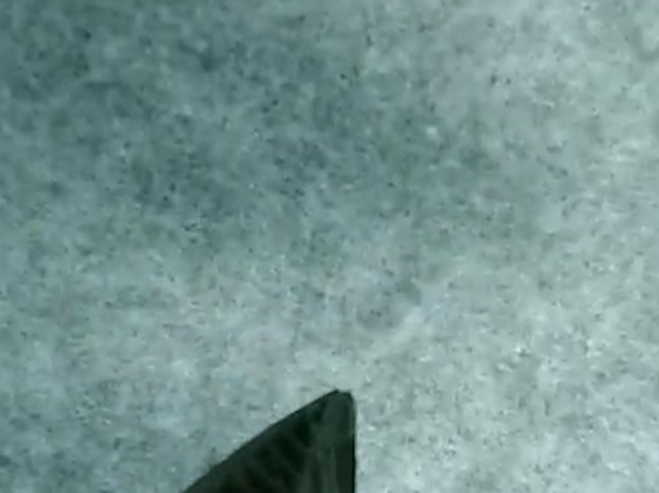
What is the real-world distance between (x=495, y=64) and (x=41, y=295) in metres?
0.104

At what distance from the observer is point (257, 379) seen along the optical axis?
0.548 feet

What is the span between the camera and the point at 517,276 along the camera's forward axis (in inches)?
6.37

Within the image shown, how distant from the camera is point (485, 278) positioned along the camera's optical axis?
0.532ft

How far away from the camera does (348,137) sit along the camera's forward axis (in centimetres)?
16.0

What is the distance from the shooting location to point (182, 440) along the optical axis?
0.169 meters

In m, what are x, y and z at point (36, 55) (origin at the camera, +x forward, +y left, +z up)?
(0.161, 0.057, 0.037)

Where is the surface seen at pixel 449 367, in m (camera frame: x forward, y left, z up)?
(0.165, -0.026, -0.026)

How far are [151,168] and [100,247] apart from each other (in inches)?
0.77

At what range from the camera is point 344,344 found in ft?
0.542

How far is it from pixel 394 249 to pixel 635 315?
5.5cm

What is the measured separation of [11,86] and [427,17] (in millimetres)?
83

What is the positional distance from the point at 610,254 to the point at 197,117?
0.091 metres

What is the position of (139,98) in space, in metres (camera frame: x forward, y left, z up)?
(0.161, 0.037, 0.029)

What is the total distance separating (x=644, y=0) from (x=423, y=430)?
10.2 centimetres

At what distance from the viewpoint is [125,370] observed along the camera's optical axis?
168 millimetres

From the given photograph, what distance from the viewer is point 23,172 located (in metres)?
0.164

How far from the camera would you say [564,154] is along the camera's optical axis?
15.9 cm
